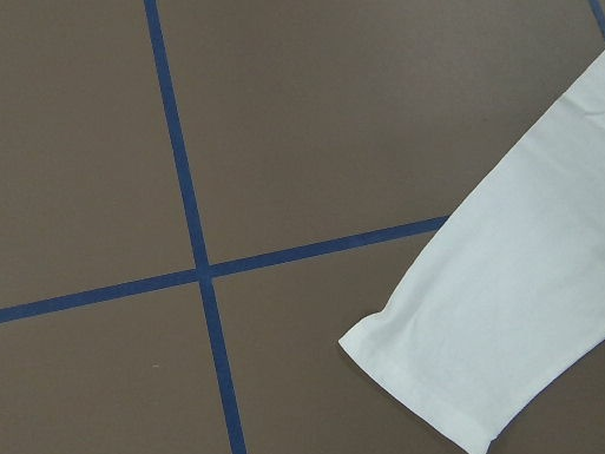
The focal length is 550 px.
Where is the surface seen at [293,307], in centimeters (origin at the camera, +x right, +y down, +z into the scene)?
(-0.7, 6.1, 41.2)

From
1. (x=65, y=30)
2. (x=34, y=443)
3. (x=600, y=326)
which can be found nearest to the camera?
(x=34, y=443)

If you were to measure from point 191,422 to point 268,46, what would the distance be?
1.020 ft

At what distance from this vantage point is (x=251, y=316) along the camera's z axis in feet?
1.336

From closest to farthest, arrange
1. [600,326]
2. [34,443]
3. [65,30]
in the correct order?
[34,443] < [600,326] < [65,30]

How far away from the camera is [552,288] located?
432 millimetres

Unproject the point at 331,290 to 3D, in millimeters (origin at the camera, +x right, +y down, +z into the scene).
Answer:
(23, 49, 418)

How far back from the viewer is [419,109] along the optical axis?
47.1 cm

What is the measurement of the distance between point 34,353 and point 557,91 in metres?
0.476

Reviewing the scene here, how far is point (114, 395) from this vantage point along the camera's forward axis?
382mm

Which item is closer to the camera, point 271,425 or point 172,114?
point 271,425

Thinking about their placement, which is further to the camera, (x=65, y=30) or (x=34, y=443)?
(x=65, y=30)

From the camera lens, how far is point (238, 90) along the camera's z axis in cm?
46.1

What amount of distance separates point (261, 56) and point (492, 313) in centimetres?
28.4

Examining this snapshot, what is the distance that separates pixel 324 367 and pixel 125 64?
0.965ft

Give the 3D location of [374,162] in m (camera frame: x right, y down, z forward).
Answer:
(0.059, -0.053, 0.453)

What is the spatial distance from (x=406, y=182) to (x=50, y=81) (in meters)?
0.300

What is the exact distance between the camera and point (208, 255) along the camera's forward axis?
41.8 cm

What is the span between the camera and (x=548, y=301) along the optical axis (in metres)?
0.429

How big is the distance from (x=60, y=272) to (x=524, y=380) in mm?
355

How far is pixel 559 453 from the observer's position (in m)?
0.397

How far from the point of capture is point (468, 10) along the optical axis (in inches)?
19.89

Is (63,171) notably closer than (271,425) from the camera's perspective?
No
